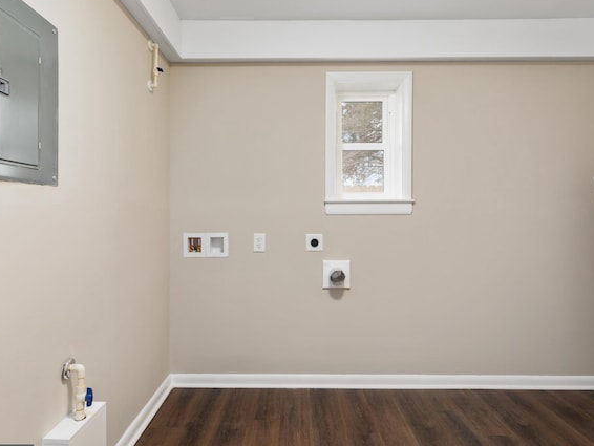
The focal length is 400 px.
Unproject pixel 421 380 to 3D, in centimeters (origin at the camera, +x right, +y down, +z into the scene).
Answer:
(85, 107, 273)

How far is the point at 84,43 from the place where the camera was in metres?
1.59

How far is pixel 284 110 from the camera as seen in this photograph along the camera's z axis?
2.70m

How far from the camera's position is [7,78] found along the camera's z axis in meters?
1.13

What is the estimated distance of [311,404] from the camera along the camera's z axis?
2.48 m

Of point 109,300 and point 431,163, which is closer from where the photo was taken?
point 109,300

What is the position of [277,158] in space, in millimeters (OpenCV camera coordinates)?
(-134, -439, 2712)

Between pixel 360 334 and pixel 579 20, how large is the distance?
2513 millimetres

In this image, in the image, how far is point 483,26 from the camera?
2.61m

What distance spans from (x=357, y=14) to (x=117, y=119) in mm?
1627

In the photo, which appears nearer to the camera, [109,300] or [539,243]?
[109,300]

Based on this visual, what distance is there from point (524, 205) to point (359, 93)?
53.9 inches

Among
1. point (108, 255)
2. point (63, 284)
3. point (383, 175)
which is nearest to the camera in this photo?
point (63, 284)

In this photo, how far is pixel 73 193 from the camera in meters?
1.52

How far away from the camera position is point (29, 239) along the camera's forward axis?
4.12 feet

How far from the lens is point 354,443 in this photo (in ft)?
6.80

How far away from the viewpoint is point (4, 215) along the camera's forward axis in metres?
1.14

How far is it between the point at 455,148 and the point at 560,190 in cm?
76

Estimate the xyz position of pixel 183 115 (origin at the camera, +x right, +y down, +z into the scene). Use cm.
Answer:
(-78, -73, 270)

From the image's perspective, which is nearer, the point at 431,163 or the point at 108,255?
the point at 108,255

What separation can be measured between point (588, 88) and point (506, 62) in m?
0.58

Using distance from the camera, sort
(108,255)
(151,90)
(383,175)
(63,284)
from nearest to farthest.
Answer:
(63,284) < (108,255) < (151,90) < (383,175)

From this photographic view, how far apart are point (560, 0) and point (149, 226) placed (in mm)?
2788
